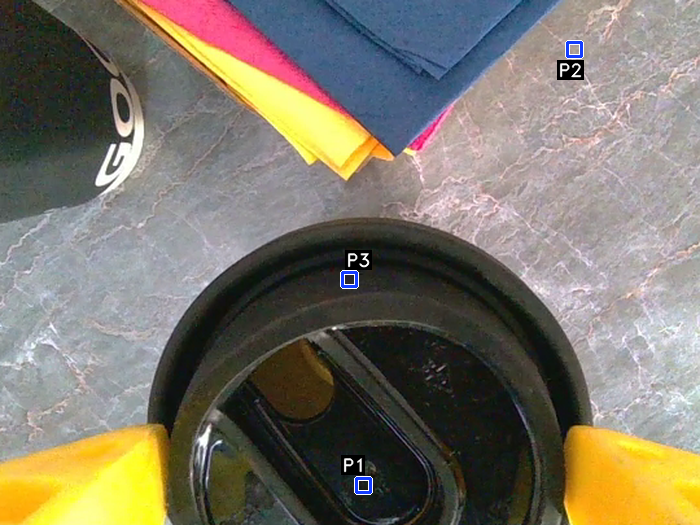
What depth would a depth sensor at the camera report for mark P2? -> 19.0 cm.
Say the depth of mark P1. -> 9.6 cm.
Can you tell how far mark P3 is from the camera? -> 8.7 cm.
